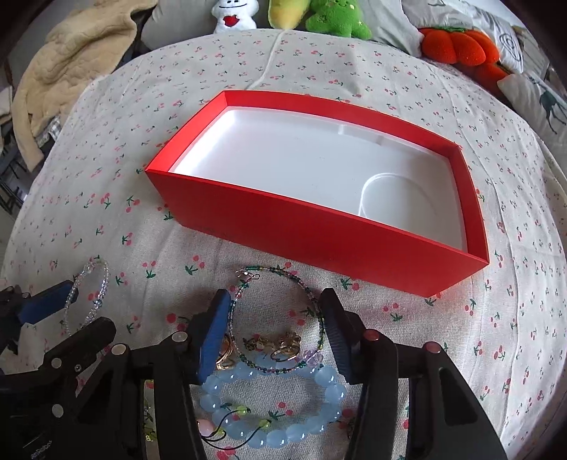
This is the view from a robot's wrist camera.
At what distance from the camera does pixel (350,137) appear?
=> I'd estimate 12.9 cm.
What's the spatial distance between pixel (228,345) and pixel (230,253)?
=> The distance is about 5.6 cm.
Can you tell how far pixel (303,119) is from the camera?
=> Pixel (303,119) sits about 13.4 cm away.
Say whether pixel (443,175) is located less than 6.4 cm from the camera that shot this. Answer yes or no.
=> No.
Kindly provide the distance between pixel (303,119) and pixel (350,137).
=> Estimated: 3.4 cm.
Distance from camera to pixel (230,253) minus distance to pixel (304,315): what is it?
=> Roughly 2.0 cm farther from the camera.
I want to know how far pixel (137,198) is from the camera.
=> Around 14.9 cm.
